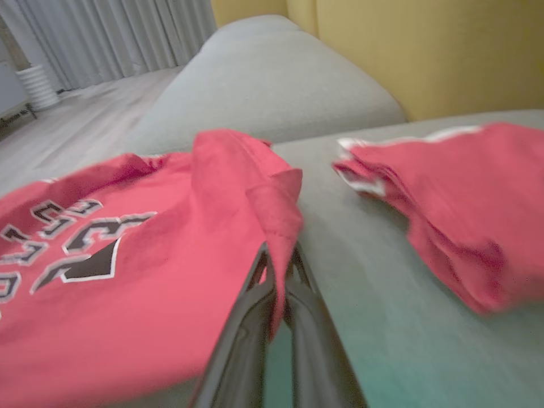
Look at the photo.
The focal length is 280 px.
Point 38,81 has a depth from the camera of 261.2 cm.
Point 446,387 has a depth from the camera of 11.1 cm.
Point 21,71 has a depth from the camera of 250.5 cm.
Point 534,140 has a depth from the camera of 19.8 cm.
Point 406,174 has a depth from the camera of 16.1 cm.
